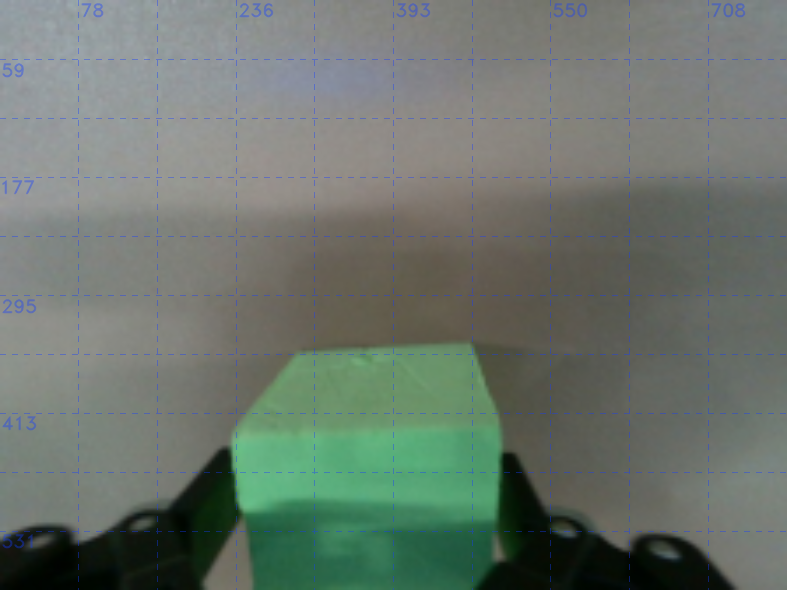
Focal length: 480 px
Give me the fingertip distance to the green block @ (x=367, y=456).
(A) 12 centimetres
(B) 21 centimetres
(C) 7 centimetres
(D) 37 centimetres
C
